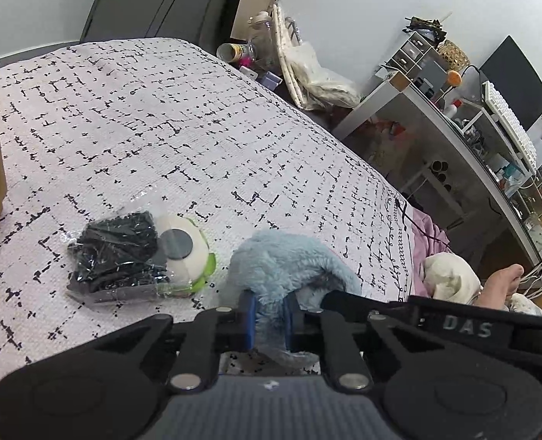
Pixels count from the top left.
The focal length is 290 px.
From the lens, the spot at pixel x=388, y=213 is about 51.5cm away.
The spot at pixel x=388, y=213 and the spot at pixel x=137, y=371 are 52.7cm apart.
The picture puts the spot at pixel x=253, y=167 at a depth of 34.9cm.
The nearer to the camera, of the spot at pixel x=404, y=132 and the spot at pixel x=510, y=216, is the spot at pixel x=510, y=216.
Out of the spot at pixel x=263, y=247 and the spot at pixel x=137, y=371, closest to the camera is the spot at pixel x=137, y=371.
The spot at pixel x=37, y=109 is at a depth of 21.4cm.
